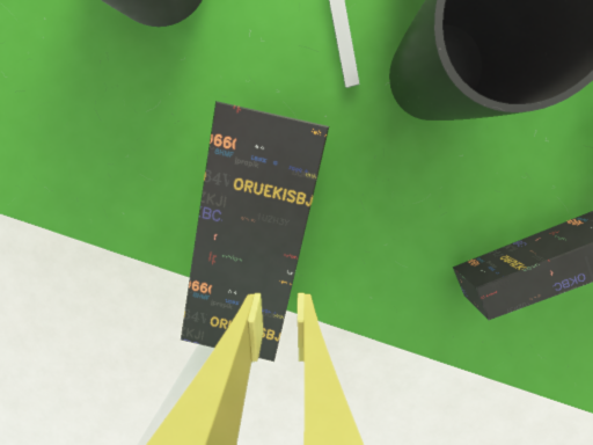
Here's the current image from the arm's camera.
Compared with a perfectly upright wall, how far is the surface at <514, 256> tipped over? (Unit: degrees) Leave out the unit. 0
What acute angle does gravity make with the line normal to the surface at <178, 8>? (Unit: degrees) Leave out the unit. 88
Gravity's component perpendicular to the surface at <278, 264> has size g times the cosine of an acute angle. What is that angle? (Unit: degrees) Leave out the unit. 0
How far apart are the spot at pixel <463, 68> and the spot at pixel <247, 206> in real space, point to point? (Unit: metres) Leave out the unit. 0.176
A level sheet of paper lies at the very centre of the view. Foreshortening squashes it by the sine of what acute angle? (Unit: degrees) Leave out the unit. 76
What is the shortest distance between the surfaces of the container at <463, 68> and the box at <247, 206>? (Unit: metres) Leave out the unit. 0.050
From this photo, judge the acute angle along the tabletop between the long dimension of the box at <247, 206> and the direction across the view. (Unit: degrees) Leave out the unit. 78
